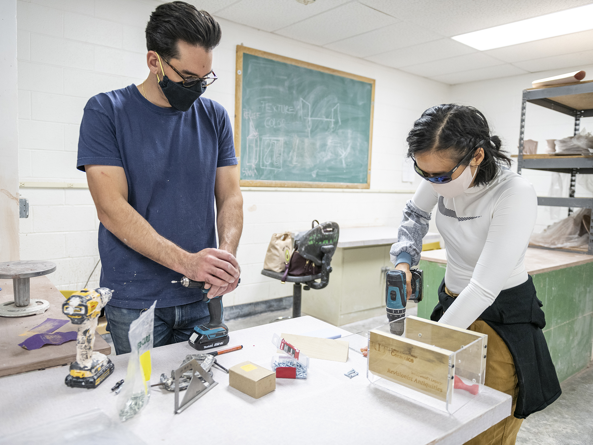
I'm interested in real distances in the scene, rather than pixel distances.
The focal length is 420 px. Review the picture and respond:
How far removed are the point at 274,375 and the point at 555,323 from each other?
2.24 metres

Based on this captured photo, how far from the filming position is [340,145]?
4282 mm

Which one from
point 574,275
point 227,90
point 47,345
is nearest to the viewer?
point 47,345

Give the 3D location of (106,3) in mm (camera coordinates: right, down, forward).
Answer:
(-1301, -1497, 2798)

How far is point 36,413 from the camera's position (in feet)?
2.54

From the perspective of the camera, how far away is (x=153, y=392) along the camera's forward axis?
88cm

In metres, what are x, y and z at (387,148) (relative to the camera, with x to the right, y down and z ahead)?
(1.03, -0.84, 4.78)

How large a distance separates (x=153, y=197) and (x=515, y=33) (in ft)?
12.1

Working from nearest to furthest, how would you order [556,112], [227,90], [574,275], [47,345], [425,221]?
[47,345], [425,221], [574,275], [227,90], [556,112]

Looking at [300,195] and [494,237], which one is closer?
[494,237]

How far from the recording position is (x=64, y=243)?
2803 millimetres

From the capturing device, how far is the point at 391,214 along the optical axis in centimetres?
491

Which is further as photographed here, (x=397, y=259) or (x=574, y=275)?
(x=574, y=275)

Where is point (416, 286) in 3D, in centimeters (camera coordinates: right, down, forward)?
(42, 23, 147)

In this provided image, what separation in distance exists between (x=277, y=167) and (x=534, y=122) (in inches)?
122

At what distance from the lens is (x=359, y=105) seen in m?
4.40

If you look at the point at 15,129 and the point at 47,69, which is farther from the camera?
the point at 47,69

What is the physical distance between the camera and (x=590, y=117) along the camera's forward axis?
3509 millimetres

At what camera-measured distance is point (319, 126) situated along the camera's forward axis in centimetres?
408

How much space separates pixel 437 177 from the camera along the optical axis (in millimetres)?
1240

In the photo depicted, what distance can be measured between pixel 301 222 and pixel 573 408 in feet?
8.08

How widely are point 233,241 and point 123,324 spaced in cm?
41

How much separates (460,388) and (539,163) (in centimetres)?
238
